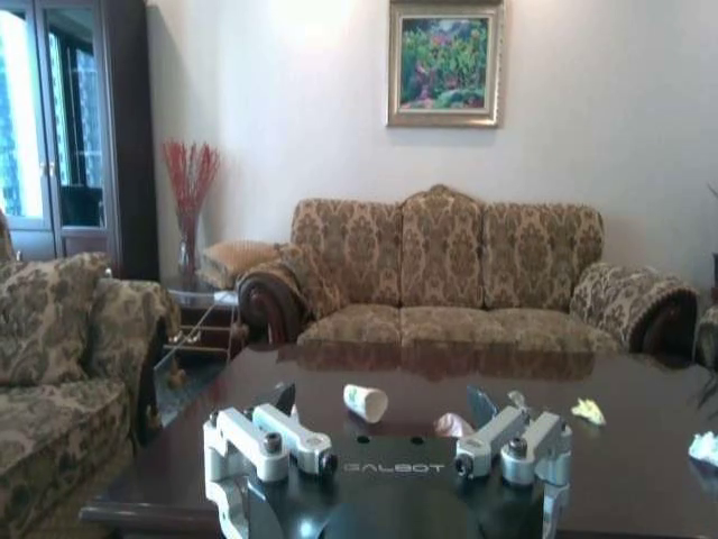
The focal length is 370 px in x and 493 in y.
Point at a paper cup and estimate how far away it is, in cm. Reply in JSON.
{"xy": [365, 400], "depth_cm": 90.8}
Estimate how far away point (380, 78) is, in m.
2.646
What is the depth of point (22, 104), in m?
2.506
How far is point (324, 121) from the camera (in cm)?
270.5
